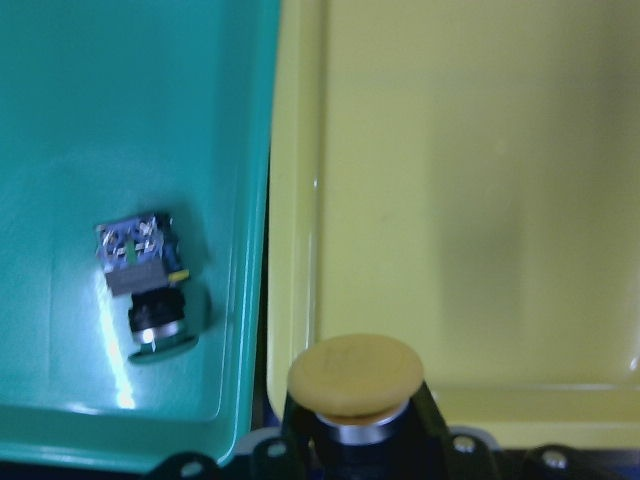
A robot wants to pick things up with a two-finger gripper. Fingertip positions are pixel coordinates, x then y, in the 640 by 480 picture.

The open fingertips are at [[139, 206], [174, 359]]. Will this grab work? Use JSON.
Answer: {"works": true}

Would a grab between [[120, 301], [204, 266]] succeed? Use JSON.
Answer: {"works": true}

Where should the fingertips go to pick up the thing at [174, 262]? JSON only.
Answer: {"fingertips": [[109, 295], [211, 269]]}

